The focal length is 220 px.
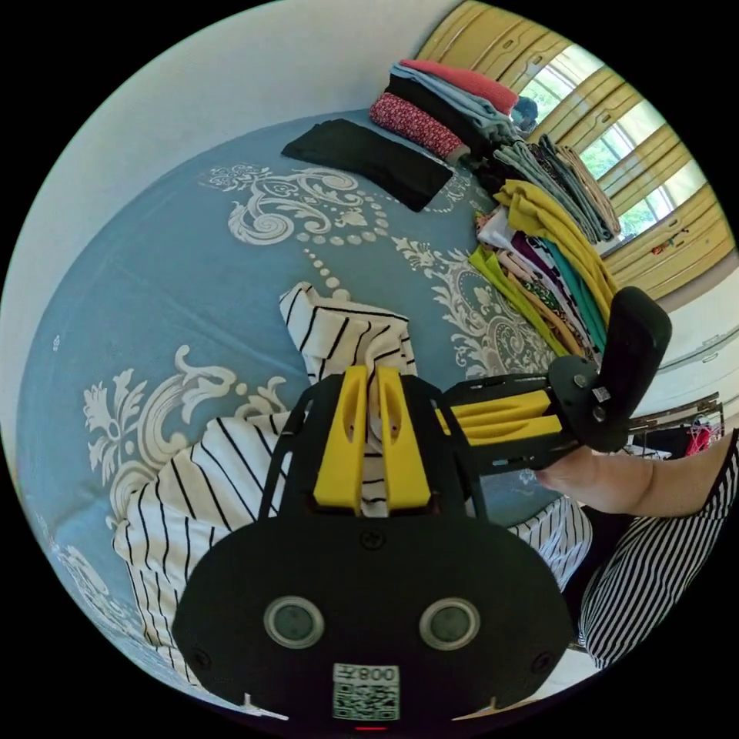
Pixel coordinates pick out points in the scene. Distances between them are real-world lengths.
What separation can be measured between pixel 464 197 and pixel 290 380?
0.62 m

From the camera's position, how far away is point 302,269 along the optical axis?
0.776ft

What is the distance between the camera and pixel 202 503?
141mm

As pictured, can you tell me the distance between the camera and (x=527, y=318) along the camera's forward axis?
35.5 centimetres

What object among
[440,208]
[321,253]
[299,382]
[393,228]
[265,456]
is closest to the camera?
[265,456]

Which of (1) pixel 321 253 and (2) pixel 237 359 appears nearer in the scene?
(2) pixel 237 359

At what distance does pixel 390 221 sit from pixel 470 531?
39.7cm

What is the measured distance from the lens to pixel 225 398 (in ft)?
0.59

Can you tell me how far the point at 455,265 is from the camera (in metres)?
0.32

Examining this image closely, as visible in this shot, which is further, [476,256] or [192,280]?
[476,256]

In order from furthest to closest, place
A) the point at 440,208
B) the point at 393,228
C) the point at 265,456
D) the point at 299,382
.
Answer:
the point at 440,208 → the point at 393,228 → the point at 299,382 → the point at 265,456

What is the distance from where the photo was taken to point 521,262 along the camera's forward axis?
299mm

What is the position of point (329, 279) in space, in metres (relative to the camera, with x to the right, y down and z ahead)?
(-0.052, -0.118, 0.245)

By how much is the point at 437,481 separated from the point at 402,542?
2.5 cm

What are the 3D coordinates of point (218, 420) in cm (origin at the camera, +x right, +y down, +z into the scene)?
(-14.1, 4.0, 16.7)

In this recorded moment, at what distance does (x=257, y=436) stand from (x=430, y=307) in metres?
0.26

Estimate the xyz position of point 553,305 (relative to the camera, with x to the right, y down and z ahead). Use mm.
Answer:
(350, -137, 318)

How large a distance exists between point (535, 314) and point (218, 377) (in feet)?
1.69

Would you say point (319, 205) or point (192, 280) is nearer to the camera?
point (192, 280)

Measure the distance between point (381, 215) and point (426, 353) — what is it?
0.820 ft

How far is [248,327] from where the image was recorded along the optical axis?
202 millimetres

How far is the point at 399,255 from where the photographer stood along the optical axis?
0.29 m

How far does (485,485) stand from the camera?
0.24 m
